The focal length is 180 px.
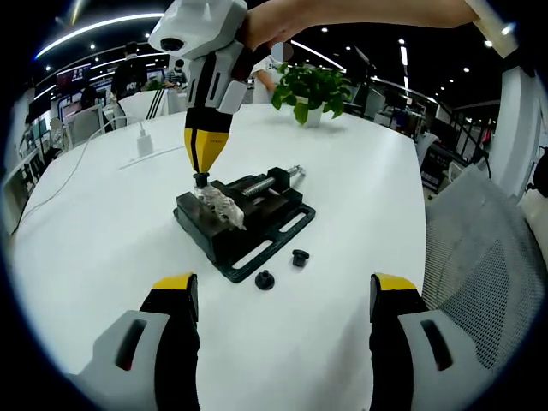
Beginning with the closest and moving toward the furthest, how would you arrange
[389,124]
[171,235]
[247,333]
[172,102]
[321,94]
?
[247,333]
[171,235]
[321,94]
[172,102]
[389,124]

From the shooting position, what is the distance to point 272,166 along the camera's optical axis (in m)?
0.371

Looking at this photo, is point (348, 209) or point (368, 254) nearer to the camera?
point (368, 254)

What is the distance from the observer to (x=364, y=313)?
0.459 ft

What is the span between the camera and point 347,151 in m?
0.539

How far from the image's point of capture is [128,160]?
33.5 cm

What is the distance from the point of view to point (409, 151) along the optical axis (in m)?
0.800

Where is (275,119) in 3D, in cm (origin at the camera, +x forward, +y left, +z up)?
(79.7, 2.7, 37.9)

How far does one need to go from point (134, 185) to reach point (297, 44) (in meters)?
6.040

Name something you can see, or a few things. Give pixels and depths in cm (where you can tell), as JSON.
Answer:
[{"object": "grey stopper", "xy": [200, 180], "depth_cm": 17.7}, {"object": "mesh chair", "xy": [487, 247]}, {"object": "potted plant", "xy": [312, 86], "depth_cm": 62.4}]

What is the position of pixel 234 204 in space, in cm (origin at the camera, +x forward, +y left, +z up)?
(17.7, 4.7, -0.4)

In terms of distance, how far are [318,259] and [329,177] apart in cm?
21.1

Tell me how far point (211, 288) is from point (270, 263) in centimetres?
6.8

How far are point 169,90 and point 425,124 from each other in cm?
543.5

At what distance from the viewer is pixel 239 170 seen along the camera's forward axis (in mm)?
339

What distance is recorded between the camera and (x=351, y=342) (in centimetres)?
11.5

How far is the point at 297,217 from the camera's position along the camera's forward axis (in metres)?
0.246

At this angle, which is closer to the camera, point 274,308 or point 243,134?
point 274,308
